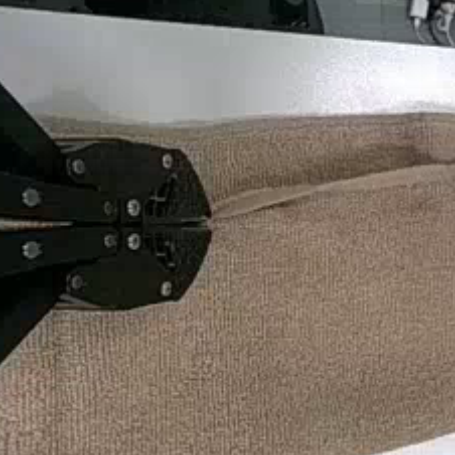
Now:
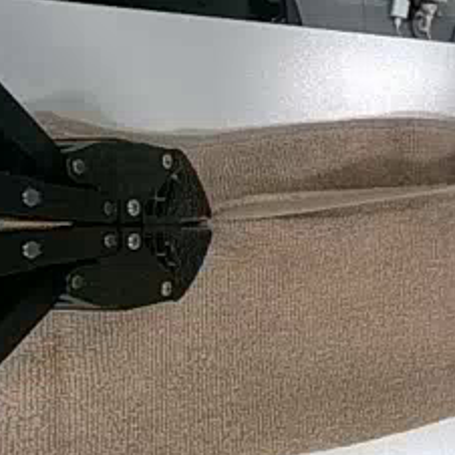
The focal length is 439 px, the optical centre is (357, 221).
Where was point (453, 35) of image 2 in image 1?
out of view
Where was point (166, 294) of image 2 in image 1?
on the gripper
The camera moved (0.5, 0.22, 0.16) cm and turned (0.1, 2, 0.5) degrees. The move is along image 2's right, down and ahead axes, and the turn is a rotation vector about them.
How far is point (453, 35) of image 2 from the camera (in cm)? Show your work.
Same point in image 1: out of view, so can't triangulate
Depth by eye ≈ 125.2 cm
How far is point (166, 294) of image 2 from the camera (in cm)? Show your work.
Same point in image 1: it moves with the camera, so can't triangulate
Depth by eye ≈ 15.7 cm
